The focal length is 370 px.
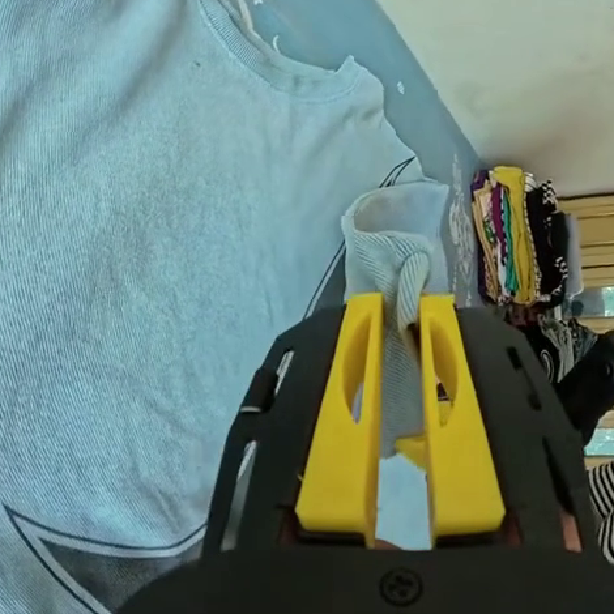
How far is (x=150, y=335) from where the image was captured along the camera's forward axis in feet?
0.813

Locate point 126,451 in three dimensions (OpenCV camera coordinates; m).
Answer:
(-0.124, 0.092, 0.223)

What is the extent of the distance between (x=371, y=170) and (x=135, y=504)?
485 mm

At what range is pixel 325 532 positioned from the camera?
0.062 metres

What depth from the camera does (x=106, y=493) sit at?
20.7 cm

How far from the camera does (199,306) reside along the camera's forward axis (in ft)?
0.927

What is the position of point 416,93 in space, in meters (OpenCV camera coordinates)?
(0.213, -0.467, 0.694)

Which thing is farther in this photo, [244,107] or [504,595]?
[244,107]

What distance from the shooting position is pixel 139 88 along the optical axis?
233 mm

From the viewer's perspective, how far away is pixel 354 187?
47.2 cm

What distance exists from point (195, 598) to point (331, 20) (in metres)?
0.597

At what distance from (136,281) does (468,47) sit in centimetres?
90.7

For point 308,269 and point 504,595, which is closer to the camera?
point 504,595

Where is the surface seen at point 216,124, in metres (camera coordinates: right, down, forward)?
(-0.083, -0.152, 0.293)

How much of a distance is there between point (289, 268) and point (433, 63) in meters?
0.788

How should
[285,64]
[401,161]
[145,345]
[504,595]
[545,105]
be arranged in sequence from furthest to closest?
[545,105] → [401,161] → [285,64] → [145,345] → [504,595]

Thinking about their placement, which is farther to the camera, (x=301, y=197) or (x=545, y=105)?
(x=545, y=105)

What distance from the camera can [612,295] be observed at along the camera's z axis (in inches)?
65.37

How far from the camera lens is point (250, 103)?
323 millimetres

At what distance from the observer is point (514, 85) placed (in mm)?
818

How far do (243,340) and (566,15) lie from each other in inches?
36.02

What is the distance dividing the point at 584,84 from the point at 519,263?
594mm

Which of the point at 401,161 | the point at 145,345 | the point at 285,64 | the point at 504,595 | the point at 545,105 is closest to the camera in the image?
the point at 504,595
